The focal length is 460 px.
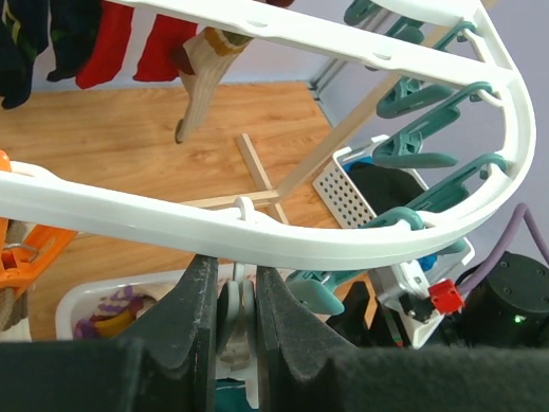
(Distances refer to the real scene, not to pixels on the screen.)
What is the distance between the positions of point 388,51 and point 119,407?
8.52 inches

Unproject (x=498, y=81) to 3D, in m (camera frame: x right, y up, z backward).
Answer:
(0.109, 0.061, -0.231)

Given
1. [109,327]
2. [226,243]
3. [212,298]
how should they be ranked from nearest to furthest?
[212,298], [226,243], [109,327]

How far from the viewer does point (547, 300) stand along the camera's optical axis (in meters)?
0.361

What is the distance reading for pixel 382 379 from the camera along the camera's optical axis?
0.033 m

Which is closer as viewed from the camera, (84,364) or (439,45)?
(84,364)

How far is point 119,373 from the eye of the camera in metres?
0.034

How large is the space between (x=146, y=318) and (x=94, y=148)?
63.4cm

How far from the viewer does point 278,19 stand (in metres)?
0.208

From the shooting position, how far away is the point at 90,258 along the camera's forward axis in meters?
0.578

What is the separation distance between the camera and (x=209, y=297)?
0.108 m

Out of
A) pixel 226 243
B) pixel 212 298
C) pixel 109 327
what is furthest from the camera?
pixel 109 327

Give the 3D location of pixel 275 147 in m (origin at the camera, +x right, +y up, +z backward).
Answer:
(0.000, 0.112, -0.888)

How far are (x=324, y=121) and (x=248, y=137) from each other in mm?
257

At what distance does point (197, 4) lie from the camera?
20.0cm

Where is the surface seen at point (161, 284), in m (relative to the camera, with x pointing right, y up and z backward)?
(-0.121, -0.083, -0.478)

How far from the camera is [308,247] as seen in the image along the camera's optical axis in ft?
0.442

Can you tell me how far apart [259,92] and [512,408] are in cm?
95.1

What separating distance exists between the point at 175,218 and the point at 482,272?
1.023ft

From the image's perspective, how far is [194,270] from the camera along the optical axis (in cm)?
12.7

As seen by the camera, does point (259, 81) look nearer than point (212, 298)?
No

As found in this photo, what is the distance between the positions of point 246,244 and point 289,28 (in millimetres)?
121

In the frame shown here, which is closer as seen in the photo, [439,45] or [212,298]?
[212,298]
